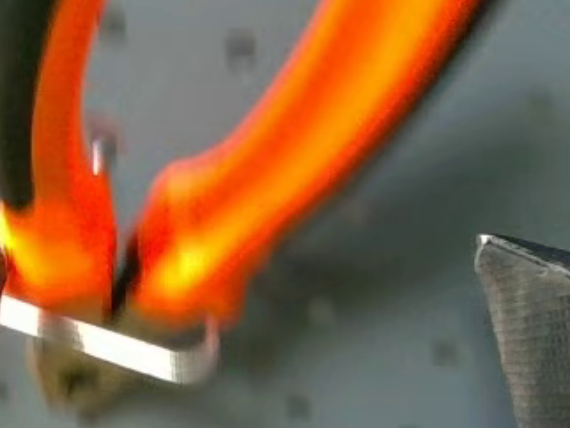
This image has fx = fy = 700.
Distance of pixel (206, 200) from the lens? 10.1 centimetres
At what distance from the camera does pixel (239, 213) appear? 10.0 centimetres
Could you check which is nearer to the camera, pixel (98, 312) or pixel (439, 25)? Pixel (439, 25)
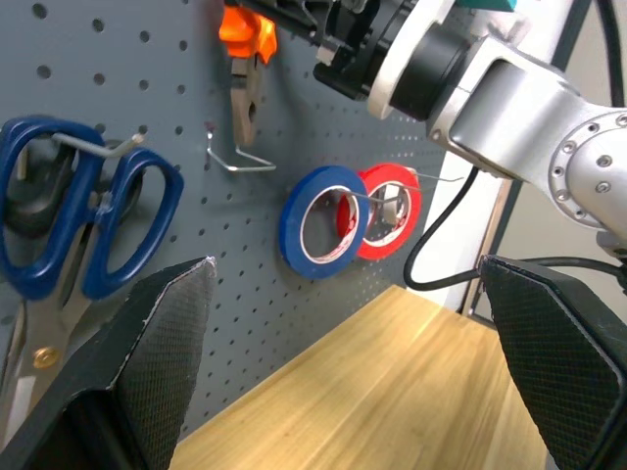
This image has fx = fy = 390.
Distance of pixel (190, 69) from the lens? 23.7 centimetres
At what distance from the camera does pixel (458, 455) appear? 38.3 centimetres
Could you check which is nearer to the camera, pixel (322, 182) or pixel (265, 37)? Pixel (265, 37)
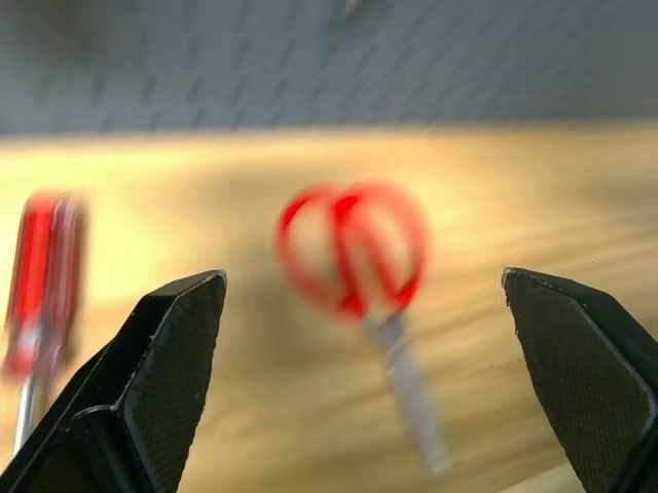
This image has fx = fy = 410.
Distance of pixel (382, 91) from the lens? 29.9 centimetres
At what distance from the camera does pixel (262, 128) appear? 28.1 centimetres
Could you check which is nearer to the camera, pixel (358, 242) or pixel (343, 340)? Pixel (343, 340)
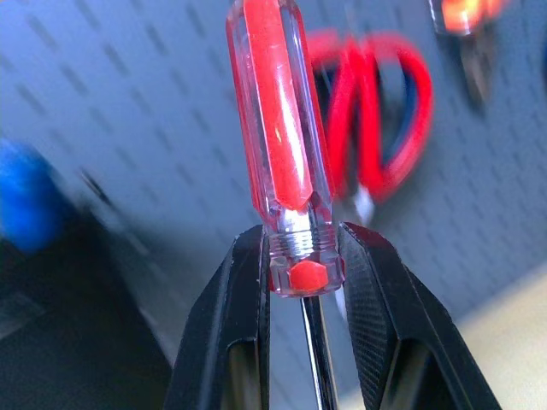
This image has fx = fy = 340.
Distance of pixel (301, 196) from the lens? 10.0 centimetres
At what distance from the camera does pixel (254, 320) appear? 6.3 centimetres
Could you check which is nearer to the camera, pixel (268, 253) or pixel (183, 97)? Pixel (268, 253)
